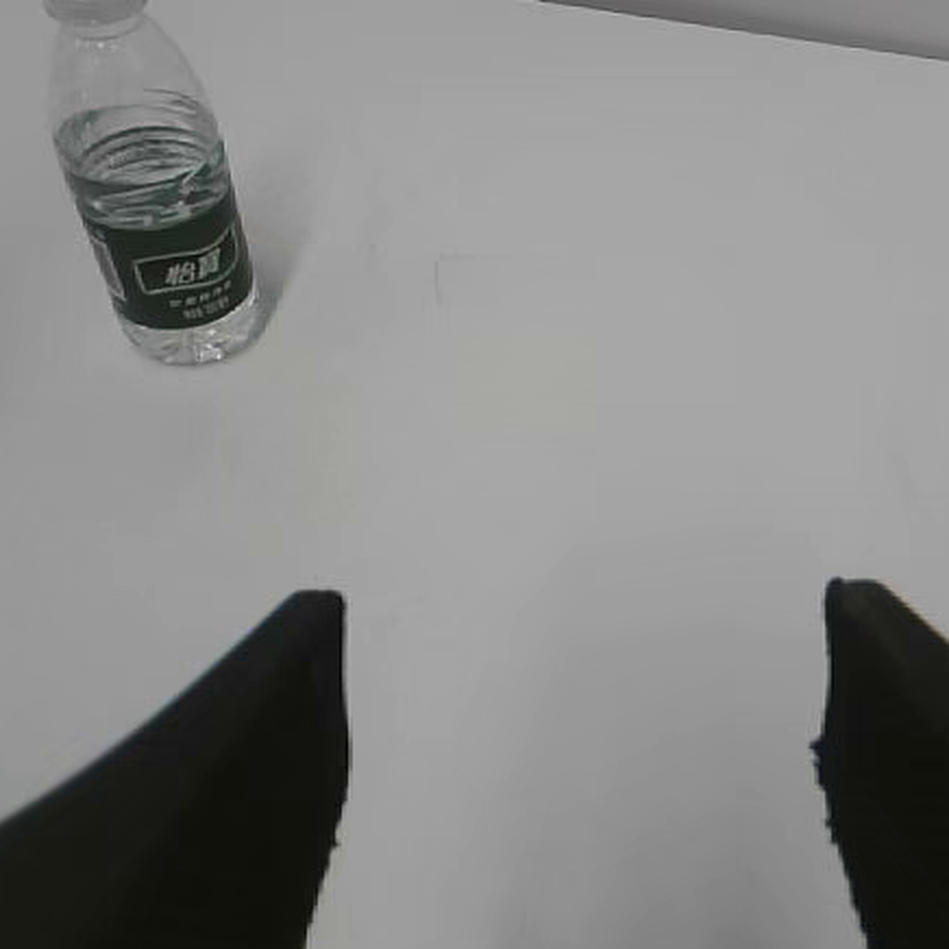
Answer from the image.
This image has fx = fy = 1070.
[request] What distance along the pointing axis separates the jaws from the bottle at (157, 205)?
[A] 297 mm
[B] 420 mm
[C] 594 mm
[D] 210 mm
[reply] [A] 297 mm
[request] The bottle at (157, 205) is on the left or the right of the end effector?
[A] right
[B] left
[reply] [B] left
